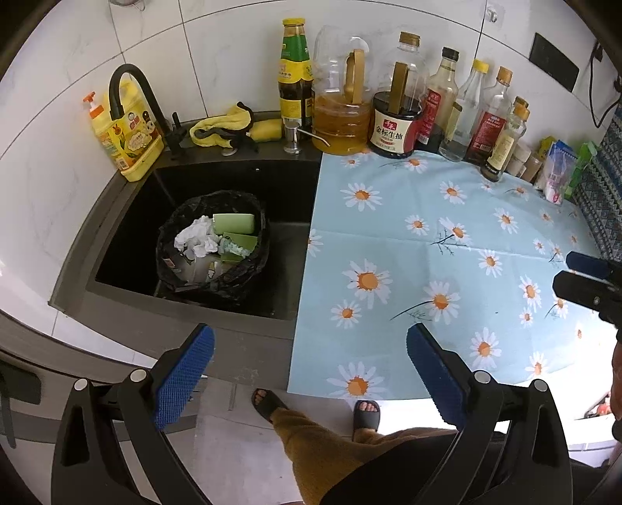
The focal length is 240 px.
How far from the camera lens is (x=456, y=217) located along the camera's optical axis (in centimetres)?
35.7

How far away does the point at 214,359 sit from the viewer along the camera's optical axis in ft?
0.85

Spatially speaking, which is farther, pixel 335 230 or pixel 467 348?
pixel 335 230

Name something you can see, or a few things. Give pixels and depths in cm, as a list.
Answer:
- yellow detergent bottle (124, 140): 35.0 cm
- tablecloth (427, 241): 33.5 cm
- black trash bag (228, 283): 36.2 cm
- dark sink (128, 217): 40.1 cm

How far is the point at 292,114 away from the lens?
1.329 ft

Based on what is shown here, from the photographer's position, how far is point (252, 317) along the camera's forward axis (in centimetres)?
28.6

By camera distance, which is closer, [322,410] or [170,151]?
[170,151]

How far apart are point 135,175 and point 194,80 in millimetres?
259

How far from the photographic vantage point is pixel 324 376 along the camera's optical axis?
249mm

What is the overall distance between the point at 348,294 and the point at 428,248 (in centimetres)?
14.4

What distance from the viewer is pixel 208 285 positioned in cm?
35.2

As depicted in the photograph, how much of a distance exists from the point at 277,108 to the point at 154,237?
16.62 inches

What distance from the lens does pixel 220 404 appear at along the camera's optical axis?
942mm

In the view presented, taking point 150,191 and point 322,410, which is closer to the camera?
point 150,191

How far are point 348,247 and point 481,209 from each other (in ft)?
0.93

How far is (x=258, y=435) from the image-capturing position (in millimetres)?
872

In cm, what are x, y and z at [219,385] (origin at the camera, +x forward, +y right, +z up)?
(98.9, -44.7, -61.5)

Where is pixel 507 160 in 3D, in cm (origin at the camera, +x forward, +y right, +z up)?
(35.4, 42.1, 21.3)
